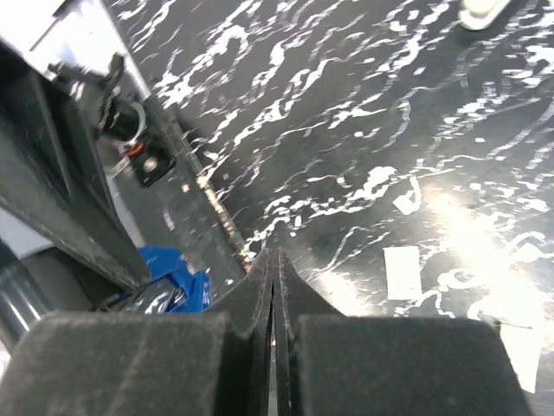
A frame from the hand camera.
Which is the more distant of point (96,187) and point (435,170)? Point (435,170)
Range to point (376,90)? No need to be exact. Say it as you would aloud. Forty centimetres
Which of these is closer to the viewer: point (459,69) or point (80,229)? Point (80,229)
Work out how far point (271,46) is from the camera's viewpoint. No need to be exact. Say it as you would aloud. Forty-six centimetres
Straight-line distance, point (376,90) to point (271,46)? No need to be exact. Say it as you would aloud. Sixteen centimetres
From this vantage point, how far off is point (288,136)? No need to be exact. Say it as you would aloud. Forty-three centimetres
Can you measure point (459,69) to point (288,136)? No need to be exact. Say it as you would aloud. Twenty centimetres
